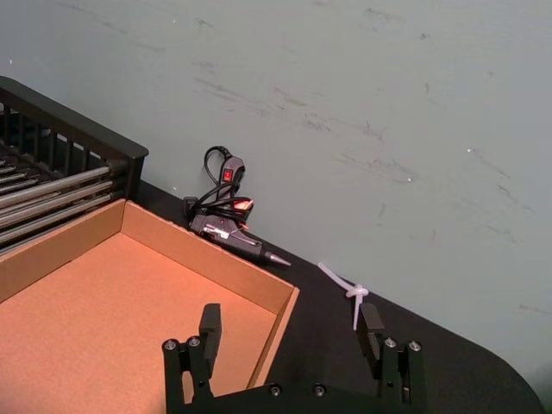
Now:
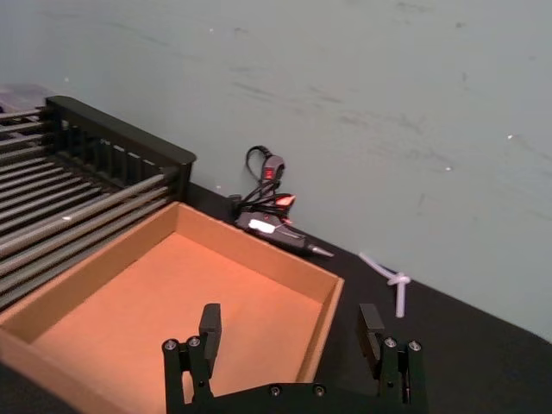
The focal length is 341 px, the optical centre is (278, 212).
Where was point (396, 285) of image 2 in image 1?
[354, 296]
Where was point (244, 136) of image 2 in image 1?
[204, 136]
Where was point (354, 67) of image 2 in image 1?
[319, 71]
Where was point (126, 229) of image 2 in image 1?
[61, 225]
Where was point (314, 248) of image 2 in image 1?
[271, 256]
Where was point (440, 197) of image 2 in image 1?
[400, 209]
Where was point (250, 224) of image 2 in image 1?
[205, 228]
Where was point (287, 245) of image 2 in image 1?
[243, 251]
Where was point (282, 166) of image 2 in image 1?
[242, 168]
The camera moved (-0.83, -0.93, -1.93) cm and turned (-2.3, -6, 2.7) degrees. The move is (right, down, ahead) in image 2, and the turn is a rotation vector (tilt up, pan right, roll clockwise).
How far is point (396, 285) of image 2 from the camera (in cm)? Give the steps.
Same point in image 1: (354, 296)
Lens distortion: small
Corrected for the turn = (354, 296) rotated by (2.3, 6, -2.7) degrees = (395, 279)
Disparity in y = 279 - 285 = -6 px, too small to triangulate
Depth by eye ≈ 42.0 cm
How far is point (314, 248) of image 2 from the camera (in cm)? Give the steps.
Same point in image 1: (271, 256)
Lens distortion: small
Corrected for the turn = (271, 256) rotated by (2.3, 6, -2.7) degrees = (308, 242)
Disparity in x = 308 - 314 = -6 px, too small to triangulate
Depth by eye ≈ 41.6 cm
